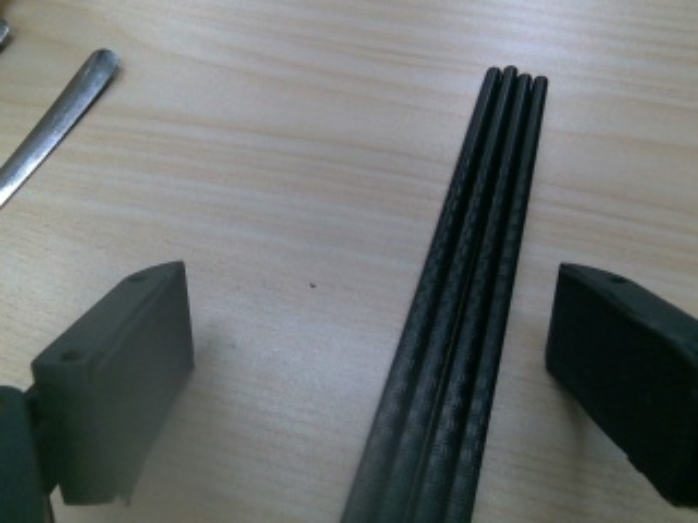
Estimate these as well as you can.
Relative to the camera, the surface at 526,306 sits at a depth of 112 mm.
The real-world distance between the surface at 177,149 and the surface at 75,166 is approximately 28 mm.
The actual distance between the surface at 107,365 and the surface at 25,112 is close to 116 mm.
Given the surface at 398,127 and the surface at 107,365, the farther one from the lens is the surface at 398,127.
